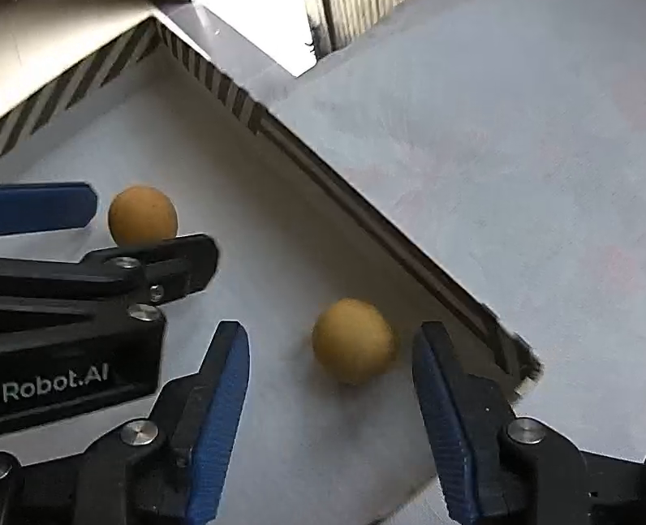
Query: What's the depth of the spot at (583, 61) in this frame? Reply in plain English.
Result: The camera sees the spot at (583, 61) at a depth of 20.3 centimetres.
Query: How far does the camera sit from the spot at (497, 139)? Reply in plain English.
Result: Measured from the camera, the spot at (497, 139) is 19.0 centimetres away.
Query: How much extra depth does the spot at (278, 211) have over the spot at (398, 272)? Reply in plain English.
Result: Subtracting the depth of the spot at (398, 272) from that of the spot at (278, 211) gives 3.2 centimetres.
Query: Judging from the image, how far is the spot at (278, 211) from the spot at (414, 397)? Reply in plain English.
Result: The spot at (278, 211) and the spot at (414, 397) sit about 8.2 centimetres from each other.
Query: If I'm looking through this camera, how far away is the spot at (497, 158)? Reply in plain English.
Result: From the lens, the spot at (497, 158) is about 18.5 centimetres away.
Query: From this vantage point, how far off is the spot at (231, 413)? Reply in plain English.
Result: The image puts the spot at (231, 413) at a depth of 10.0 centimetres.
Query: Report the depth value at the spot at (414, 397). Reply in plain English.
Result: Seen from the camera, the spot at (414, 397) lies at a depth of 14.6 centimetres.
Query: Estimate the real-world distance between the spot at (231, 413) and the spot at (398, 272). Reply in plain English.
Result: The estimated distance from the spot at (398, 272) to the spot at (231, 413) is 7.1 centimetres.
